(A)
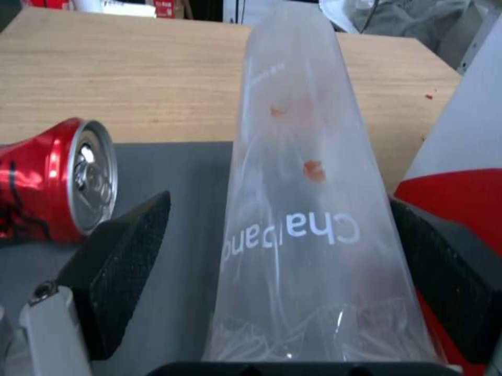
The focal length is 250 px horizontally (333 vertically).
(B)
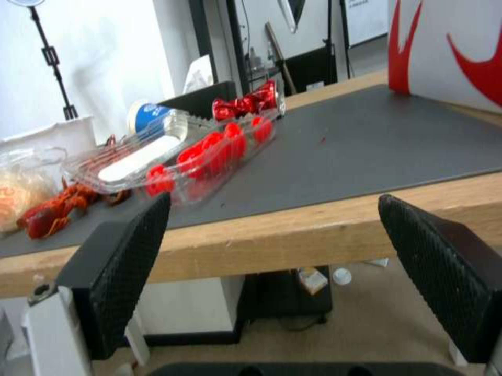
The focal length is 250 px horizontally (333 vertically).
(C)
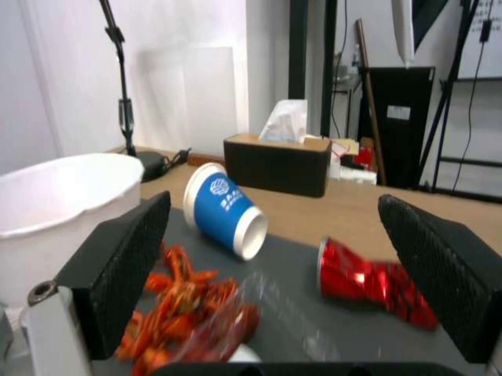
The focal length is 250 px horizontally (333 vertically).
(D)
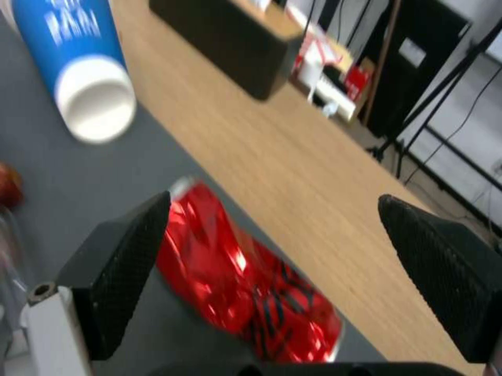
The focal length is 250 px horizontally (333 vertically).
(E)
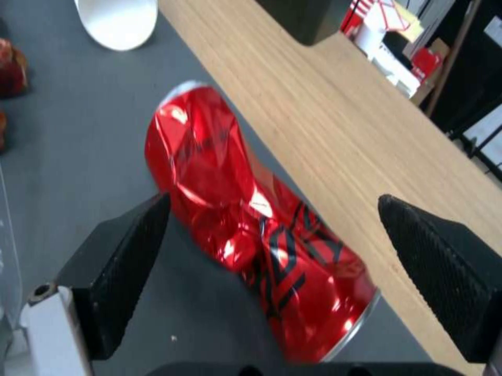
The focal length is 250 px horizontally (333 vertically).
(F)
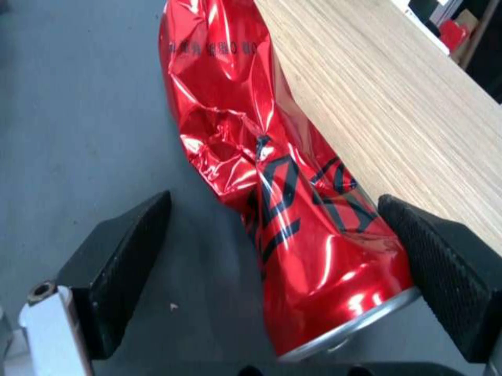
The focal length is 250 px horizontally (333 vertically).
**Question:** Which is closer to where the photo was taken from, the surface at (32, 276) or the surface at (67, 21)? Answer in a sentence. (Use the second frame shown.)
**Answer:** The nearer one is the surface at (32, 276).

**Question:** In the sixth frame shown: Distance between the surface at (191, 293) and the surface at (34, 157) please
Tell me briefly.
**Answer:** Roughly 0.086 m in a straight line.

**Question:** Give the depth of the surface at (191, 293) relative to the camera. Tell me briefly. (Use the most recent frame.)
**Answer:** Maybe 0.112 m.

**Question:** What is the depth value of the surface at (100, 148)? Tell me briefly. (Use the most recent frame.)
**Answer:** Roughly 0.124 m from the viewpoint.

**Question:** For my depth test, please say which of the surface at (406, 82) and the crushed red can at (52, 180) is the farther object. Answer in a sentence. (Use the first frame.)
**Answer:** I'd go with the surface at (406, 82).

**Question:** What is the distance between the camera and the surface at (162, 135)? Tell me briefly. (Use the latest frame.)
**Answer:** 0.136 m from the camera.

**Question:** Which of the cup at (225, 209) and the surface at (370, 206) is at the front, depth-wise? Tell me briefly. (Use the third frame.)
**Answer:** The cup at (225, 209), by the look of it.

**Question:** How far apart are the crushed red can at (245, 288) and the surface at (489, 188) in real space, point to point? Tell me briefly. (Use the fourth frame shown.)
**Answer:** Approximately 2.636 m.

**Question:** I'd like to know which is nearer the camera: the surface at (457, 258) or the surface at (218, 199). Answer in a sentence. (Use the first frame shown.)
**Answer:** The surface at (457, 258) is nearer the lens.

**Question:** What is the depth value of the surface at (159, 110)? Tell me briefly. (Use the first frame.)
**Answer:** Approximately 0.250 m.

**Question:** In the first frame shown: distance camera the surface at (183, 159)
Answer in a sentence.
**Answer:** The surface at (183, 159) sits about 0.211 m away.

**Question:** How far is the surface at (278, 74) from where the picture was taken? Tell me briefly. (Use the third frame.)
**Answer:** 0.768 m from the camera.

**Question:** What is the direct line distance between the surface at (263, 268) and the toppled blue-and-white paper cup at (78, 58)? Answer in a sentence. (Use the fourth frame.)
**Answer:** I get 0.185 m.

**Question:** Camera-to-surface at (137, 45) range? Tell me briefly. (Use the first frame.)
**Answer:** Close to 0.325 m.

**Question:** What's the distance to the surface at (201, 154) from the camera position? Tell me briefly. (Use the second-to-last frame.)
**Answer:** 0.131 m from the camera.

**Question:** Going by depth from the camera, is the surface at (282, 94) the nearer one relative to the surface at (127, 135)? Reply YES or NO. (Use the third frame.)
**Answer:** NO

